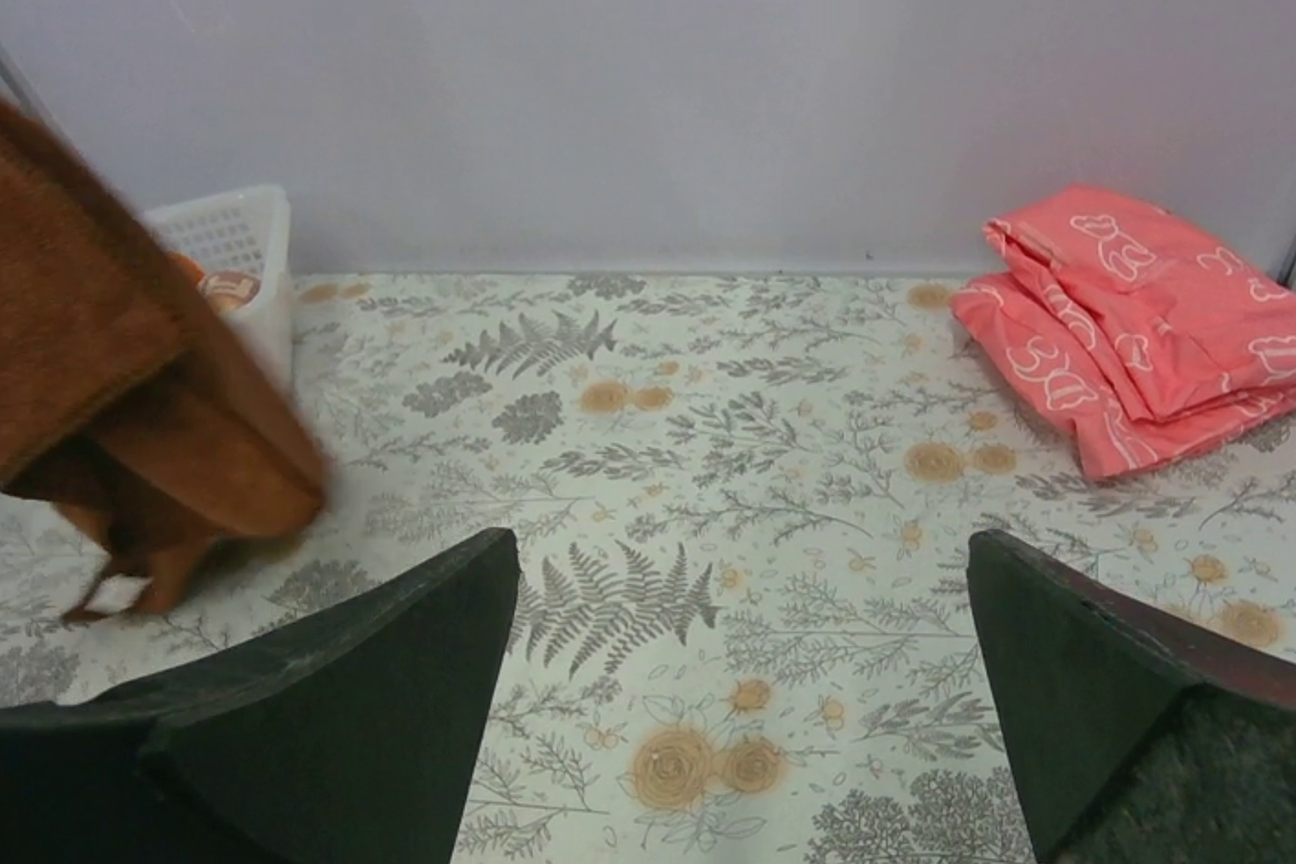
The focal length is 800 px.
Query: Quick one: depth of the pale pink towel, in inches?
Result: approximately 20.4 inches
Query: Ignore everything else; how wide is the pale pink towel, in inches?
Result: approximately 8.3 inches
